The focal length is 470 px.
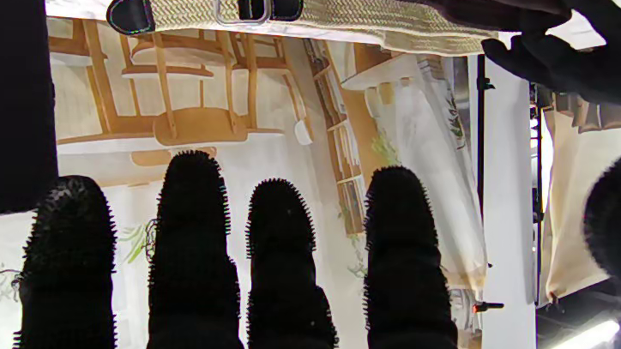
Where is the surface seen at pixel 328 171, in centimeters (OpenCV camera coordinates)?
(3.6, -0.6, 95.7)

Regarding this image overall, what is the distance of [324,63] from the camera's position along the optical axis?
0.999m

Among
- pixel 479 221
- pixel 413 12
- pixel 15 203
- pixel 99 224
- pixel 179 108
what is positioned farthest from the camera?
pixel 479 221

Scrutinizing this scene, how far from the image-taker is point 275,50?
866 mm

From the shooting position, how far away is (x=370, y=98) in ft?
3.852

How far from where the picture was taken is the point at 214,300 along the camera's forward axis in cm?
10.1

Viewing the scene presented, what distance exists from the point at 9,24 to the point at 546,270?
259.7 cm

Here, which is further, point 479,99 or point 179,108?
point 479,99

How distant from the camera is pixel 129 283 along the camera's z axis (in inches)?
24.28

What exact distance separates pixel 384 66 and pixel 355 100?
6.96 inches

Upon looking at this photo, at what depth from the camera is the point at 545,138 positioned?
7.311 ft

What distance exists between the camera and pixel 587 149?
2.443 meters

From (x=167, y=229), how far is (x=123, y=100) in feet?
1.928

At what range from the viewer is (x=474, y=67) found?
1511 millimetres

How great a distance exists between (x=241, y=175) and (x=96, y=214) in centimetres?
68.0

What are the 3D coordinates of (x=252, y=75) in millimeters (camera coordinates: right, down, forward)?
(-103, -175, 816)

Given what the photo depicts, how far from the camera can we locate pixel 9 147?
0.129m

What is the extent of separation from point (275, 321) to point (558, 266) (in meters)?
2.628

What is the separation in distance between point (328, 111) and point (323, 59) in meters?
0.117

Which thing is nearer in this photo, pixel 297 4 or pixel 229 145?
pixel 297 4

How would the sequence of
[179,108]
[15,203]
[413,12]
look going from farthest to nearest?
[179,108] > [413,12] > [15,203]

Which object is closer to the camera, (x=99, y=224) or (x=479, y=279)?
(x=99, y=224)

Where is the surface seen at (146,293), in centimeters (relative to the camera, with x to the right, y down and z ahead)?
(-22.2, 16.0, 63.2)
